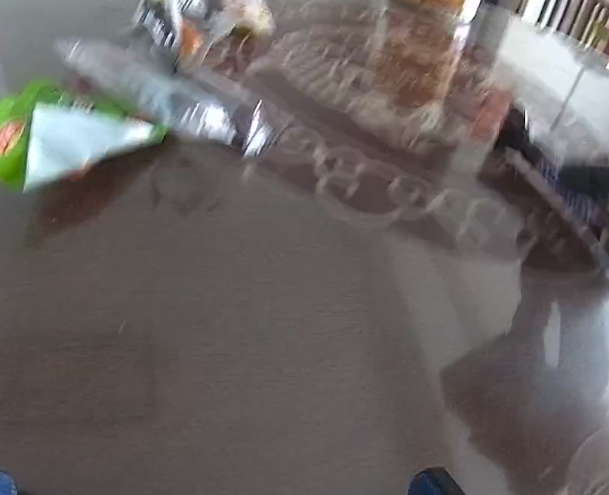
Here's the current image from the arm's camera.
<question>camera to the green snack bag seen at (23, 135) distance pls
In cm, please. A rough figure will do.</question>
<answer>Relative to the camera, the green snack bag seen at (23, 135) sits at a depth of 15 cm.</answer>
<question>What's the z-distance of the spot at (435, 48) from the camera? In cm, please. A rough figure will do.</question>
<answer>The spot at (435, 48) lies at roughly 39 cm from the camera.</answer>
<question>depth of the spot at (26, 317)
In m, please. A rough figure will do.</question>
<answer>The spot at (26, 317) has a depth from the camera of 0.14 m.</answer>
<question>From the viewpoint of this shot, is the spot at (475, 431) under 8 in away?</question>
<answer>yes</answer>
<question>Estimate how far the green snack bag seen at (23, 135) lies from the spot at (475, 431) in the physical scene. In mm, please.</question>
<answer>The estimated distance from the green snack bag seen at (23, 135) to the spot at (475, 431) is 199 mm.</answer>
